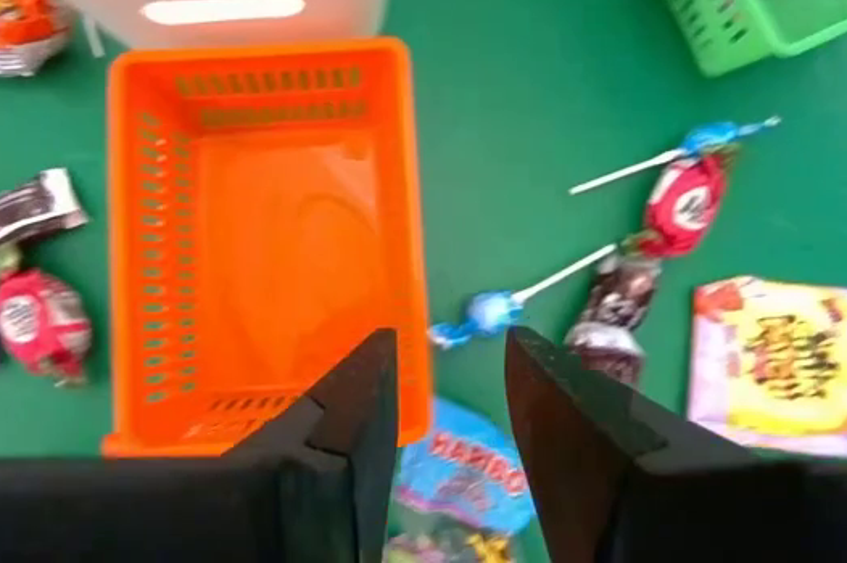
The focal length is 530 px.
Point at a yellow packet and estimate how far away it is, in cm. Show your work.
Location: (781, 357)
Edge pixels: (768, 446), (784, 283)
Apparent size = sqrt((784 - 768)**2 + (446 - 283)**2) = 164 px
Actual size ~ 7.8 cm
Distance from the camera = focal length * actual size / apparent size = 530 * 7.8 / 164 = 25.2 cm
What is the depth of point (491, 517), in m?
0.228
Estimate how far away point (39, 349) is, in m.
0.227
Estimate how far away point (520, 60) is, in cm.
26.0
